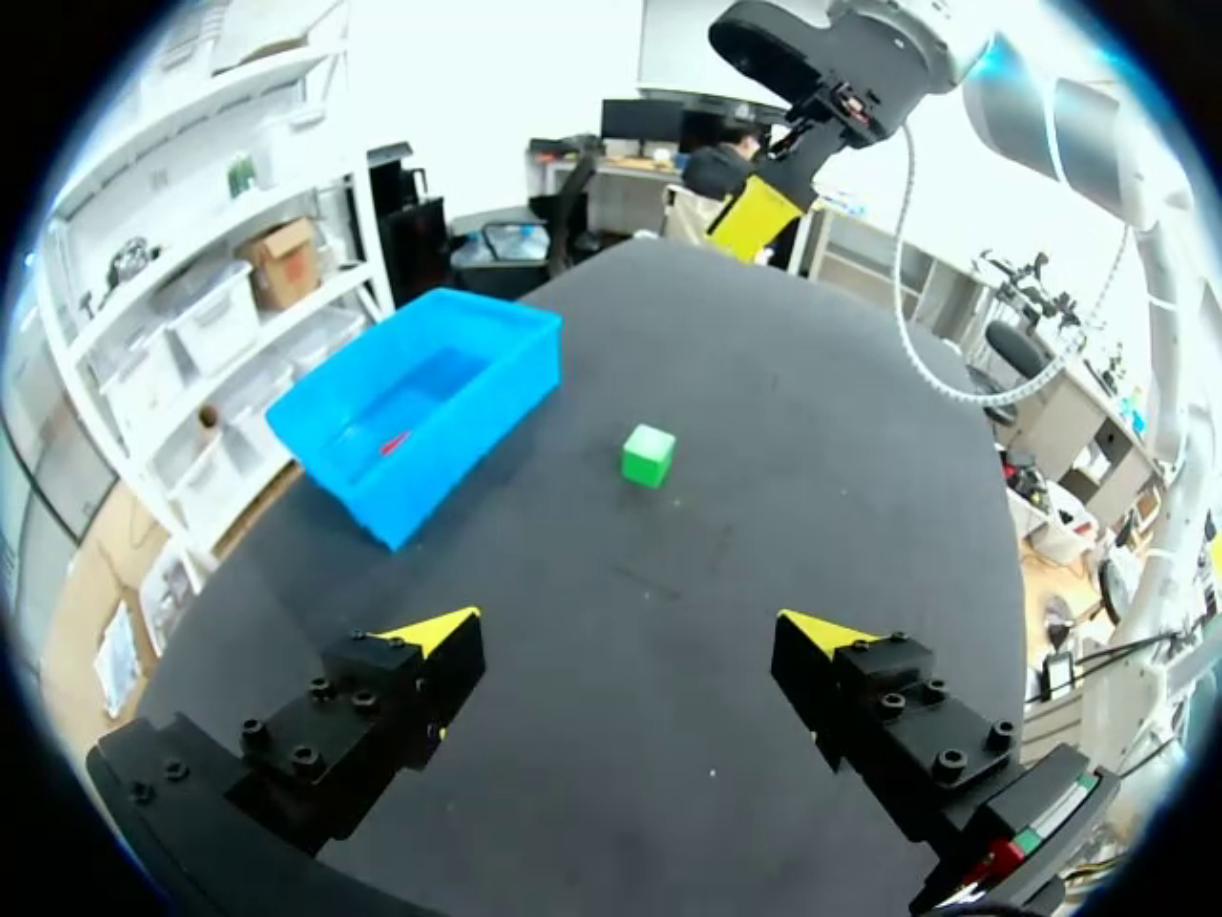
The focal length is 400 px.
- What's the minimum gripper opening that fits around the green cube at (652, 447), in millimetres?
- 36 mm or so.
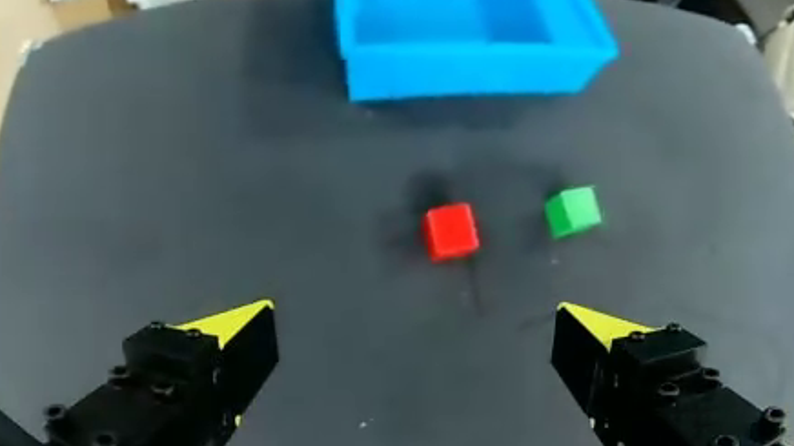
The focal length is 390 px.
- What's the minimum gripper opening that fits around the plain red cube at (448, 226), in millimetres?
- 33 mm or so.
